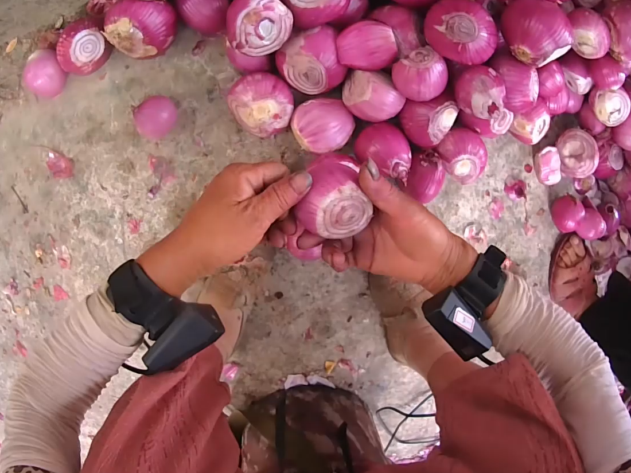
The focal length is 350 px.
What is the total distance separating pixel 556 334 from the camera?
25.9cm

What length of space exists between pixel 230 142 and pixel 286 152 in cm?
7.5

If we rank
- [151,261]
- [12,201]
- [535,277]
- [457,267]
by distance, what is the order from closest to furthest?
[151,261]
[457,267]
[12,201]
[535,277]

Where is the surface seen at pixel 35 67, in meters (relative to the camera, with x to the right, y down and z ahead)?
(-0.381, -0.231, 0.325)

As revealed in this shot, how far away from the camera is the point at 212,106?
1.417ft

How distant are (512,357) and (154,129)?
18.47 inches

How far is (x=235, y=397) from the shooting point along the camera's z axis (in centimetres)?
57.7

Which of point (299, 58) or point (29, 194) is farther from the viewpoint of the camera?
point (29, 194)

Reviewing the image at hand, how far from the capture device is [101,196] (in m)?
0.443

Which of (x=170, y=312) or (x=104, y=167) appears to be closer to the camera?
(x=170, y=312)

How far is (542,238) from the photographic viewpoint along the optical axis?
0.544 meters

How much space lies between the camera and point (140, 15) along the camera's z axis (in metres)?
0.304

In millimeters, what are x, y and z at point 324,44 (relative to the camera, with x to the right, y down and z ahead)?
(11, -213, 350)

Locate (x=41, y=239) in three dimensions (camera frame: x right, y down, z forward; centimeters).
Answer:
(-44.3, 0.5, 44.6)

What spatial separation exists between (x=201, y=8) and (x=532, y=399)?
1.720 ft

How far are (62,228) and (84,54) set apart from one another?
0.266 metres

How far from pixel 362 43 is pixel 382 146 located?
0.413 feet

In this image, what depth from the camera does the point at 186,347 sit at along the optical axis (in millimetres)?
243

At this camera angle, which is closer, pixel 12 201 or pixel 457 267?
pixel 457 267

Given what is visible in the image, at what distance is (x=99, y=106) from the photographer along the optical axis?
0.405m

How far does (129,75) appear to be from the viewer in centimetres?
40.0

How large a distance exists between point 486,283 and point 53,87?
580 mm

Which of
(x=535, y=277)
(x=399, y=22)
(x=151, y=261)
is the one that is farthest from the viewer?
(x=535, y=277)
